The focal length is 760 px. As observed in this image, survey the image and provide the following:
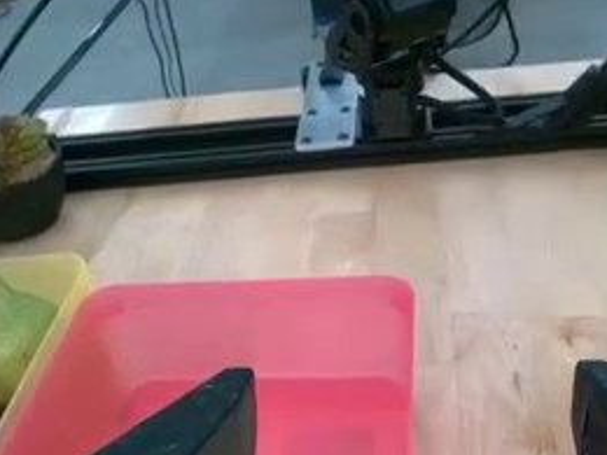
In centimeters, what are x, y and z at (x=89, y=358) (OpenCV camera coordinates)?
(-12.1, 7.5, 43.4)

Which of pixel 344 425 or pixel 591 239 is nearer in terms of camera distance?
pixel 344 425

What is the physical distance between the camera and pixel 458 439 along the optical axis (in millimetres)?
387

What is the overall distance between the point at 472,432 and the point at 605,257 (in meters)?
0.173

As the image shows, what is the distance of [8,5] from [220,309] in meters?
4.292

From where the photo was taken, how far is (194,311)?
0.454m

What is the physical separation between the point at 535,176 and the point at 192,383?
312 mm

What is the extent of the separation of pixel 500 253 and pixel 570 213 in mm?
70

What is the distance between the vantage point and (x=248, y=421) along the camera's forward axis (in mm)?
99

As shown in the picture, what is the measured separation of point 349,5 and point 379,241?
0.178 metres

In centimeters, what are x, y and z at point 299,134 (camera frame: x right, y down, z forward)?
(-0.2, -8.0, 65.6)

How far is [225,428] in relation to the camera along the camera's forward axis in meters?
0.086

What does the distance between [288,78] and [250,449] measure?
274.3 cm

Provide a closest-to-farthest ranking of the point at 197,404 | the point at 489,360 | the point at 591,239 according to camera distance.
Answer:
the point at 197,404, the point at 489,360, the point at 591,239

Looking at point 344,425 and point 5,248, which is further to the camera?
point 5,248

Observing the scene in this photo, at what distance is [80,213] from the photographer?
2.099 ft

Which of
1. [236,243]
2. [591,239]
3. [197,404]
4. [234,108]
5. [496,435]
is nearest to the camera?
[197,404]

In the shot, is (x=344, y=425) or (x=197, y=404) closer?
(x=197, y=404)

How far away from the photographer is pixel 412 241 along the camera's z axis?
0.538m

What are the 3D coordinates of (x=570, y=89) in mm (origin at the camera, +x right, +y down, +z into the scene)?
(214, -110, 598)

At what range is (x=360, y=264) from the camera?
526 mm

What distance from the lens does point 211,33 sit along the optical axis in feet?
10.741

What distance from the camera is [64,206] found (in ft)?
2.137
